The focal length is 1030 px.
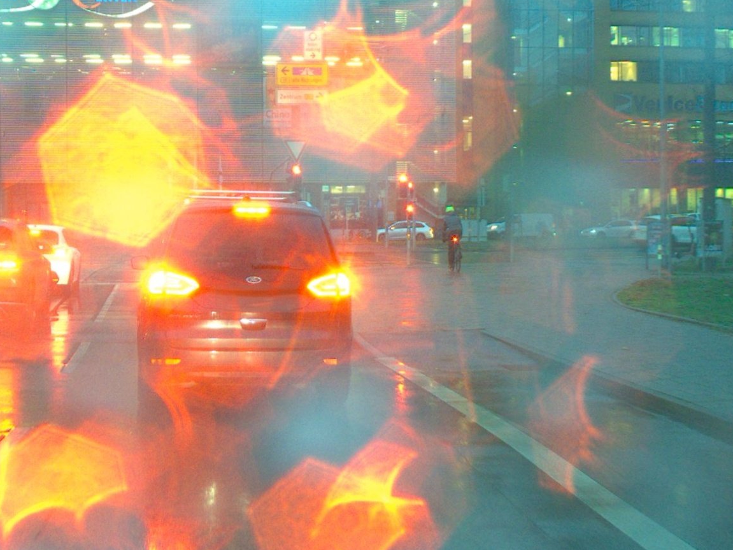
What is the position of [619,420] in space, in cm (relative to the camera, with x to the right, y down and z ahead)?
(204, 112, 857)

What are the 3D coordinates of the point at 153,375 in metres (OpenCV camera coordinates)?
(-1.65, 0.74, 7.94)

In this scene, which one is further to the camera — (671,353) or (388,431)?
(671,353)

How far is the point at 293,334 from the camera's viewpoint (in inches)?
320

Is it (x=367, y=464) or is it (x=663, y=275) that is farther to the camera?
(x=663, y=275)

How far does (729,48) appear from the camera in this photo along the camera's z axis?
816 inches

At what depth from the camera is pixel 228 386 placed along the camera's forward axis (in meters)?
7.99

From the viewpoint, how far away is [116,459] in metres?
7.80

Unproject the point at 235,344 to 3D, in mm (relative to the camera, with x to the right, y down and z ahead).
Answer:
(-1035, 523, 8068)

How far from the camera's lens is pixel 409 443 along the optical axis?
26.5 feet

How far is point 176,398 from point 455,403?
8.75 feet

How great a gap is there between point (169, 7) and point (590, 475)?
86.8 feet

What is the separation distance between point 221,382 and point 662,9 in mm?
23626

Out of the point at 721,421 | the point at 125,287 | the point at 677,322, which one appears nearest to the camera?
the point at 125,287

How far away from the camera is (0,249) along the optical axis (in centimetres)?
1372

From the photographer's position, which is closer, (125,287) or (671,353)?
(125,287)

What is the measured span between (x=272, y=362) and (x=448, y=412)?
1.60 m

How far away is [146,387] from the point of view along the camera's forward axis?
26.0 ft

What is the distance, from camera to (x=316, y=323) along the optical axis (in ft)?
26.8

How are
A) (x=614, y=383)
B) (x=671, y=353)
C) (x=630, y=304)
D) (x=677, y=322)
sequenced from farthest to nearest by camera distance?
1. (x=630, y=304)
2. (x=677, y=322)
3. (x=671, y=353)
4. (x=614, y=383)

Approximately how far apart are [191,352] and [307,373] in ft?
3.06

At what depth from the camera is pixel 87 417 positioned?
7.80 meters

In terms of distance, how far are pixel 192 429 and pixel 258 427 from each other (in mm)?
510
